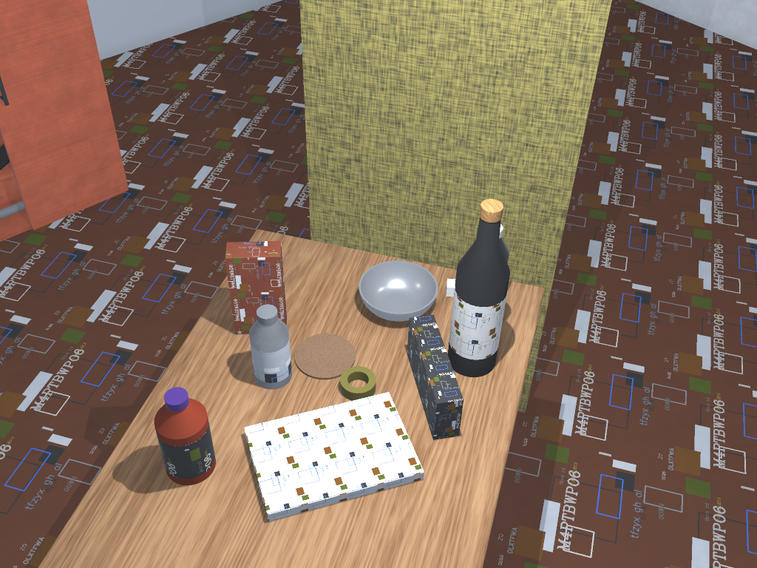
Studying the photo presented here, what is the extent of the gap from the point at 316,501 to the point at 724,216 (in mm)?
2081

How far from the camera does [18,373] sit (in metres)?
2.20

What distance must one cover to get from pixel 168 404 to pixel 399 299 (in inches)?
18.98

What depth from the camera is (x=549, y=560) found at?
182.9 cm

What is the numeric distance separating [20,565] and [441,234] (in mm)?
1139

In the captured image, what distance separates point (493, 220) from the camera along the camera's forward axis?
1.13 m

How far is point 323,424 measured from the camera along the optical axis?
1.21m

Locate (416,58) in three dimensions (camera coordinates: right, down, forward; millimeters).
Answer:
(71, -420, 1578)

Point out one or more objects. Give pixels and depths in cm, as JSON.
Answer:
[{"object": "bottle", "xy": [270, 349], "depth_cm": 122.3}]

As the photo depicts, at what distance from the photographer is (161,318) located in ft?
7.72

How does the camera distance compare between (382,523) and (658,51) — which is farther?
(658,51)

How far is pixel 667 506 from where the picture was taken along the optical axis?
1934 mm

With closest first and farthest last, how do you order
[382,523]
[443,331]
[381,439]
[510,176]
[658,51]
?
[382,523], [381,439], [443,331], [510,176], [658,51]

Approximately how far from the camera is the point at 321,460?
1.17 metres

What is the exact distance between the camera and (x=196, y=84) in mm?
3310

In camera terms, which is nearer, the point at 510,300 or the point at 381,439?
the point at 381,439

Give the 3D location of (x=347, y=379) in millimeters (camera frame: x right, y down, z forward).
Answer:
(-46, 144, 1280)

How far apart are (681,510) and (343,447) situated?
1085mm
